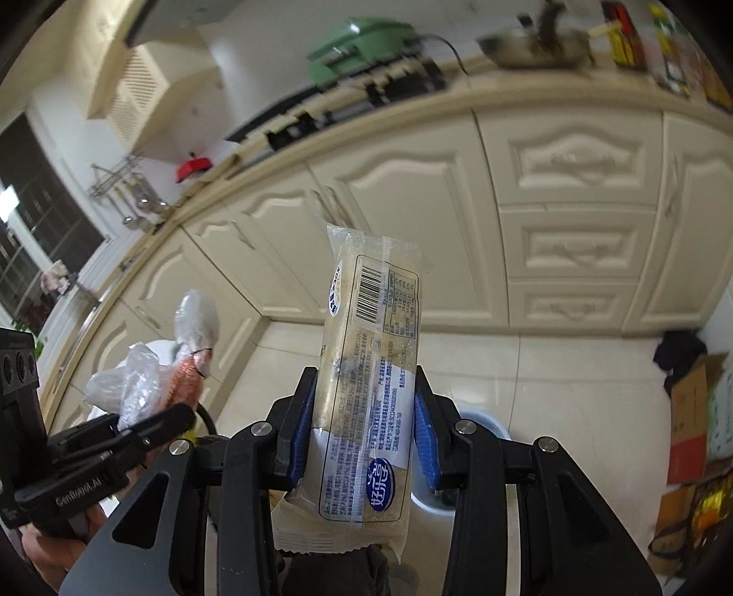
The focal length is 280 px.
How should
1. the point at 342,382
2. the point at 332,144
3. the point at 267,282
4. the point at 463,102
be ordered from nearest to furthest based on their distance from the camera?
the point at 342,382 → the point at 463,102 → the point at 332,144 → the point at 267,282

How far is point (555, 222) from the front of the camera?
20.73 inches

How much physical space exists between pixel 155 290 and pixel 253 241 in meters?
0.536

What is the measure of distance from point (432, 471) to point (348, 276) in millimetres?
79

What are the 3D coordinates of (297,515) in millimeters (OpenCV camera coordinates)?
(-21, 72, 73)

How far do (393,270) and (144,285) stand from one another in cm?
129.4

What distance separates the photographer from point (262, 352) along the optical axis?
1.494 metres

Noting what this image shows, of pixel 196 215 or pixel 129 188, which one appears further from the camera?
pixel 129 188

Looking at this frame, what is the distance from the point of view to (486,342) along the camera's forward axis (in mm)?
984

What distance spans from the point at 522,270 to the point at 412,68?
641 millimetres

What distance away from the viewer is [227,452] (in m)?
0.064

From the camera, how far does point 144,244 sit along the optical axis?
1.265 m

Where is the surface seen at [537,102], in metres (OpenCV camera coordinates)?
(0.326, -0.362, 0.343)

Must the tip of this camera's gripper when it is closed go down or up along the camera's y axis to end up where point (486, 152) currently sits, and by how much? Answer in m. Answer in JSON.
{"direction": "up", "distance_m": 0.338}

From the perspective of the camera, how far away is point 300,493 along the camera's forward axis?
2.94 inches

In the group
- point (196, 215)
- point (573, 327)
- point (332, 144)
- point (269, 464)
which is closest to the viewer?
point (269, 464)

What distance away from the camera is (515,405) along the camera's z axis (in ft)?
2.580

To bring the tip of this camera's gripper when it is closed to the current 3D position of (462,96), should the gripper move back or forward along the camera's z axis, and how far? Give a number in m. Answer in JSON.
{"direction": "forward", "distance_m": 0.274}

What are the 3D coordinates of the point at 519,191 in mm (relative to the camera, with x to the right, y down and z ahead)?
(350, -238, 515)

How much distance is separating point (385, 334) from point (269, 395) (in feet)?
4.350

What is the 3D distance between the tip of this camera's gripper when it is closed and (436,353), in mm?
986

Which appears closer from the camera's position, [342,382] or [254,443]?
[254,443]

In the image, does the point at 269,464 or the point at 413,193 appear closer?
the point at 269,464

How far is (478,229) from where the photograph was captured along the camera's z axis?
0.646m

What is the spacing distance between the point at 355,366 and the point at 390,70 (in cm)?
68.6

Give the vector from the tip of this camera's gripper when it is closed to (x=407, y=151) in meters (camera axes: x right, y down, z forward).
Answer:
(0.102, -0.360, 0.418)

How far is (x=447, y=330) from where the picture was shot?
1.069 meters
